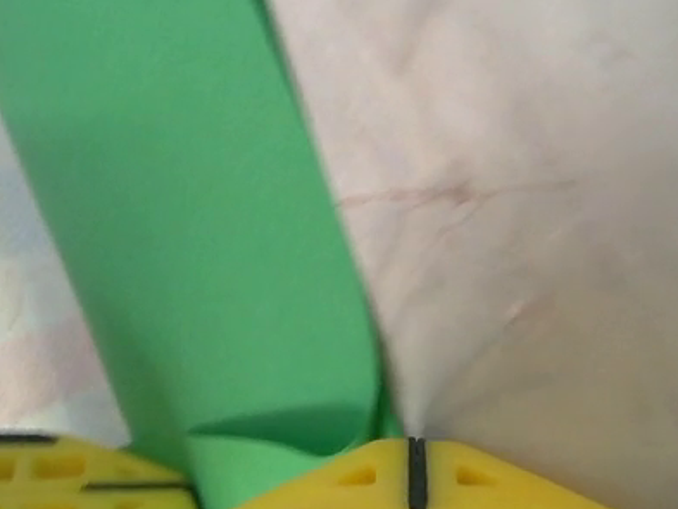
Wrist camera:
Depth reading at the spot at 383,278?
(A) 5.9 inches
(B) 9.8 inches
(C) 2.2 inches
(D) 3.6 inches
D
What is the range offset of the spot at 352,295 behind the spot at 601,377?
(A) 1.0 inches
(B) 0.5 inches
A
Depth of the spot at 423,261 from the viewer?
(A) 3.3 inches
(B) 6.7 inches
A
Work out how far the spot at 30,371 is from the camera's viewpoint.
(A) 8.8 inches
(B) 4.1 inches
A
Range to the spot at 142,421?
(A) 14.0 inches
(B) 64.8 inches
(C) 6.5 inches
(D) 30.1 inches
C
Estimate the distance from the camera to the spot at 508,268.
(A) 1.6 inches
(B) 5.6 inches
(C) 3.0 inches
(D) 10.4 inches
C
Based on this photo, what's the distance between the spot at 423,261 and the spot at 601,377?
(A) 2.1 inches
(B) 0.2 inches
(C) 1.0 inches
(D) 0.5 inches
C
